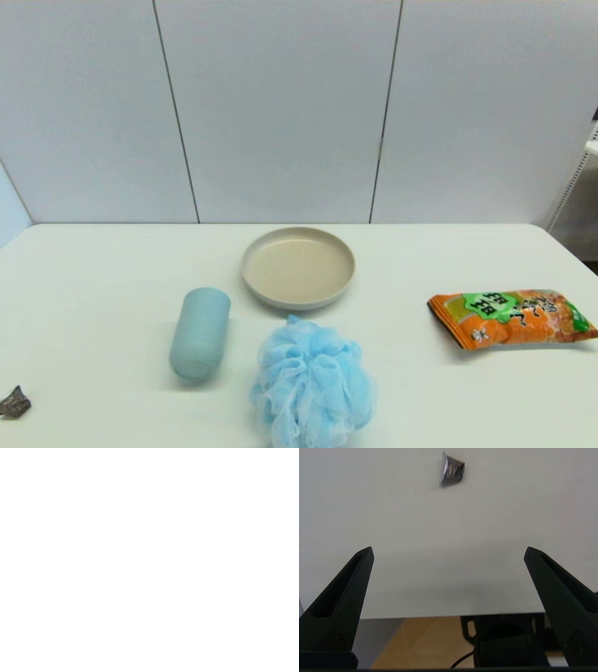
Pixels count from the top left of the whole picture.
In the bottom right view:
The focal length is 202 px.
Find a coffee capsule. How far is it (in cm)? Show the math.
Position in the image: (452, 469)
Opposite edges: (440, 469), (463, 471)
Apparent span = sqrt((463 - 440)^2 + (471 - 469)^2) = 23 px
Physical span: about 2.6 cm
Distance = focal length * physical span / apparent span = 202 * 2.6 / 23 = 22.8 cm
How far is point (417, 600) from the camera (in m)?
0.29
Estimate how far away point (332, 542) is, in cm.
29.9
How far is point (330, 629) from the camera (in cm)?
6.8
